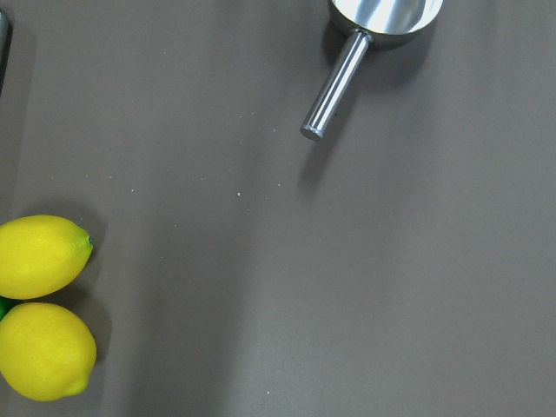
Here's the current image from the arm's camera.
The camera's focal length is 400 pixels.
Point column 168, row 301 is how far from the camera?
Approximately 363 mm.
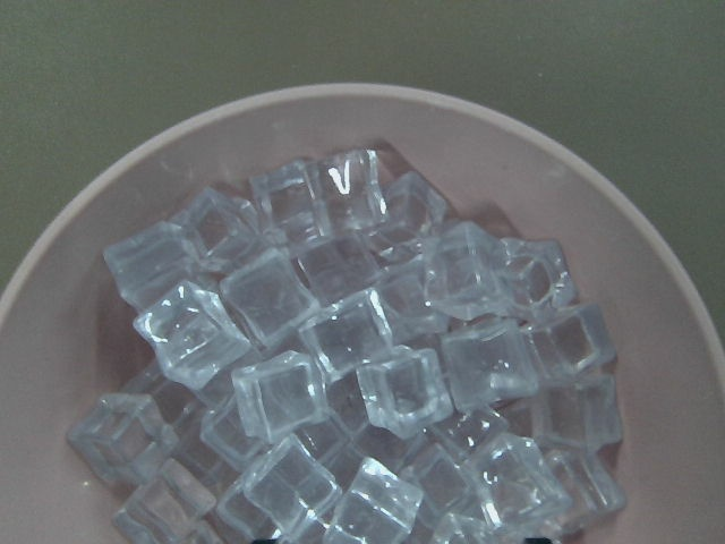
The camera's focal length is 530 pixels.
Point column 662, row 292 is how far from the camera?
Approximately 140 mm.
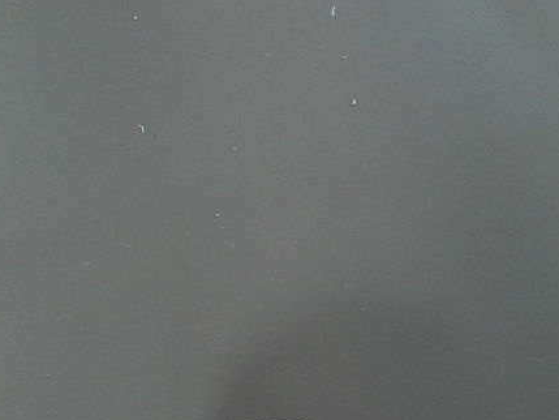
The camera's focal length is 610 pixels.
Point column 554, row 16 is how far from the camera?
Approximately 455 mm.
